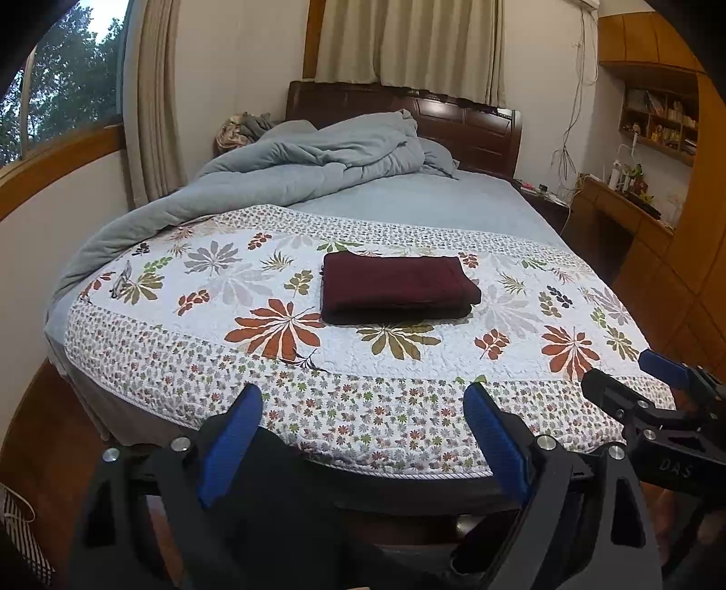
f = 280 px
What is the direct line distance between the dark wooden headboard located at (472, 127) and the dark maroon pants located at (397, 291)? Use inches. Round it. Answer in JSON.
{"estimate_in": 75}
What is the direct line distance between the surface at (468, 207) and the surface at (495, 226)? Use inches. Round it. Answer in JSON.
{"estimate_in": 8}
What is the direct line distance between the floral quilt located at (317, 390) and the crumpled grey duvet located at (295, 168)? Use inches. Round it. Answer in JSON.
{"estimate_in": 41}
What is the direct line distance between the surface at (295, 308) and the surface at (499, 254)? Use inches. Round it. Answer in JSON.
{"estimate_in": 25}
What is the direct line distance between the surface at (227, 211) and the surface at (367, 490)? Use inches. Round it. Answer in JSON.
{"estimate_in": 36}
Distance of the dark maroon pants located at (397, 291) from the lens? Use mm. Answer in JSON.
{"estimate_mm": 529}
